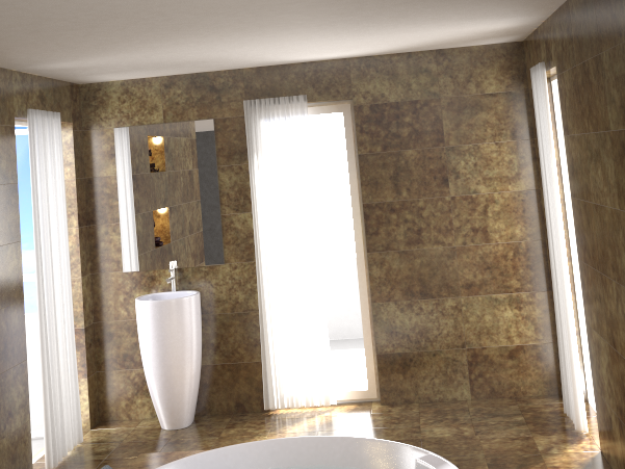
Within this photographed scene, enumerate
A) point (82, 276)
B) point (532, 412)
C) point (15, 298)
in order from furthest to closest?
point (82, 276), point (532, 412), point (15, 298)

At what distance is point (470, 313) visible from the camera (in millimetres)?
6618

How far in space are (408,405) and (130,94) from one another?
3029 millimetres

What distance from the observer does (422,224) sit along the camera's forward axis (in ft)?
21.6

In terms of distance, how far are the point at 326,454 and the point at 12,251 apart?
7.22ft

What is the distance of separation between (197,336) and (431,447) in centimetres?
195

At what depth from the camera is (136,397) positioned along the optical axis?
272 inches

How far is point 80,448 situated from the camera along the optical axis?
633cm

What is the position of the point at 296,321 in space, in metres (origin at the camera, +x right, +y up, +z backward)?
(-0.11, -0.61, -6.74)

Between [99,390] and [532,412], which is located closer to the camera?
[532,412]

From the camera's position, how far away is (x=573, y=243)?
6.28m

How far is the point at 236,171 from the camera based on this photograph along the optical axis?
264 inches

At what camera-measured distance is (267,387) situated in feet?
22.2

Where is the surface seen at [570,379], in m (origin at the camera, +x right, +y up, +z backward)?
(1.59, -0.87, -5.85)

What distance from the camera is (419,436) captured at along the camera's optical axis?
19.6 feet

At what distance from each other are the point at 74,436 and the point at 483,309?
2924 mm

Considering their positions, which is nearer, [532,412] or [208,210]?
[532,412]

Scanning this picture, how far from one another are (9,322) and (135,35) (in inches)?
77.2

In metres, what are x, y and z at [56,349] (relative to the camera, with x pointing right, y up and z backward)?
(-1.66, -0.73, -6.04)

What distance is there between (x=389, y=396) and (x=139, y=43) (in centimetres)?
322

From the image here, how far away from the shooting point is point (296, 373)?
6.77 meters

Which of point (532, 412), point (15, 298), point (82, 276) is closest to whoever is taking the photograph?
point (15, 298)

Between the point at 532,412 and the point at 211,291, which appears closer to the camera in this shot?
the point at 532,412
